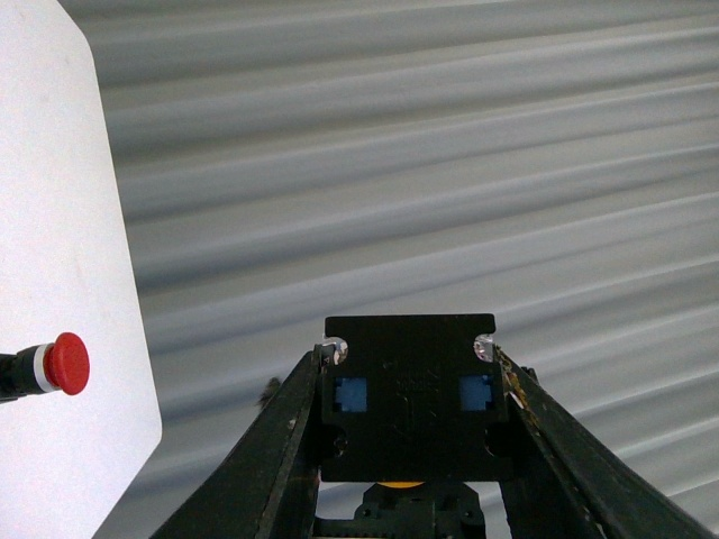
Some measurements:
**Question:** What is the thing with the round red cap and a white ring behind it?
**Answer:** It looks like a push button

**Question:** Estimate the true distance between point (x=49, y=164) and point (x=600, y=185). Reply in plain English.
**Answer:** My estimate is 108.4cm.

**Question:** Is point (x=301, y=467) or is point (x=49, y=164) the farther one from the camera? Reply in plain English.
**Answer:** Point (x=49, y=164) is further.

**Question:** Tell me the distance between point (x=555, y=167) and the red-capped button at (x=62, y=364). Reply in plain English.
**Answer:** They're about 105.3cm apart.

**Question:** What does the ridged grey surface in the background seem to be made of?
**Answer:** Corrugated metal, by the look of it

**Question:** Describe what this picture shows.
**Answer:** A black gripper reaches up in front of a grey ridged surface, with a white panel and a red-capped black object at the left.

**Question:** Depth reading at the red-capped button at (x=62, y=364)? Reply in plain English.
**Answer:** About 23.8cm from the camera.

